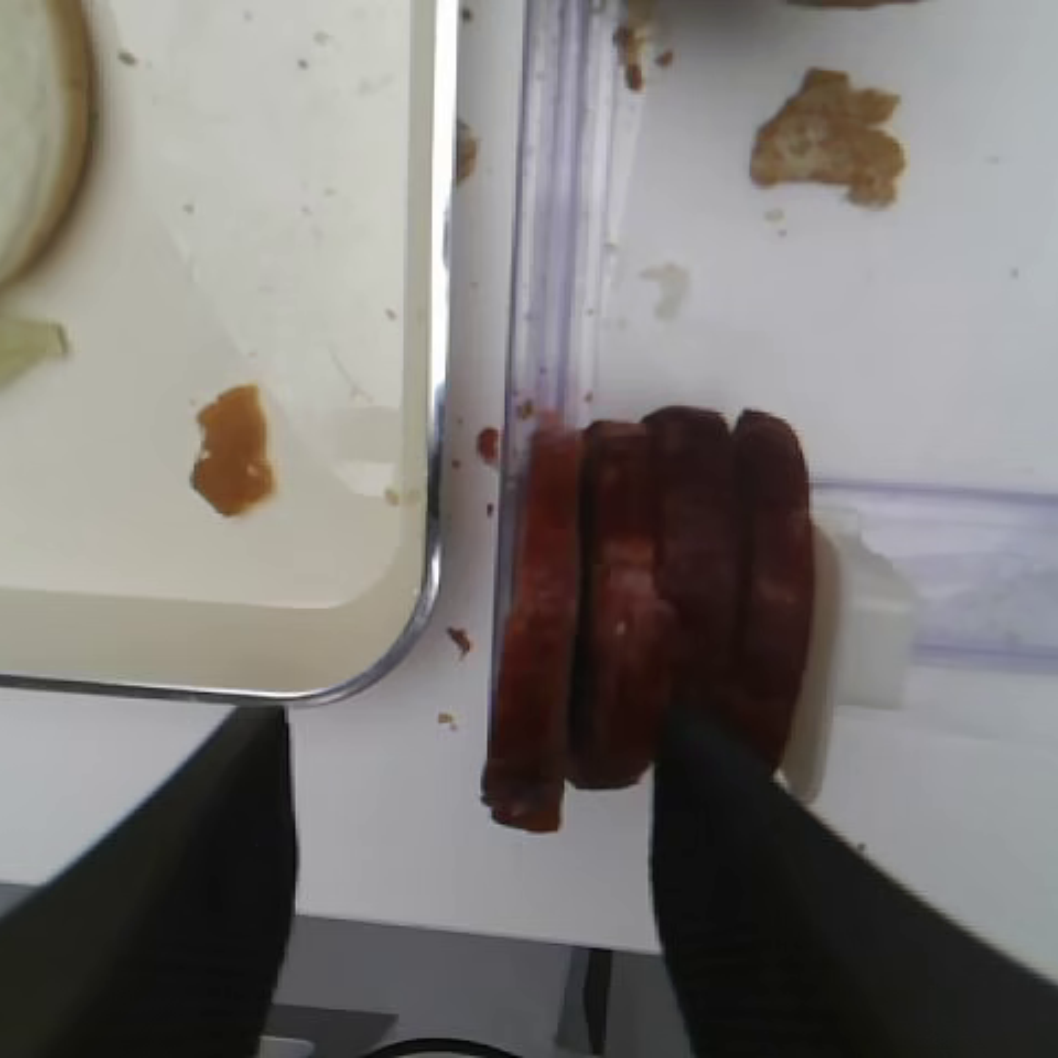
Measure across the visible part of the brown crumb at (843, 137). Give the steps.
True size ≈ 2.4 cm
Edge pixels: (768, 123), (902, 148)
Apparent size = √((902 − 768)² + (148 − 123)²) = 136 px
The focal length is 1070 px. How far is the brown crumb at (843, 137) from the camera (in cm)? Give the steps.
Distance = focal length × true size / apparent size = 1070 × 2.4 / 136 = 18.9 cm
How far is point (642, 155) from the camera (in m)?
0.194
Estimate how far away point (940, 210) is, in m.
0.191
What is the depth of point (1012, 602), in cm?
20.5
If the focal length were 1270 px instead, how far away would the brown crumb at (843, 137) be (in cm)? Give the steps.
Distance = focal length × true size / apparent size = 1270 × 2.4 / 136 = 22.4 cm
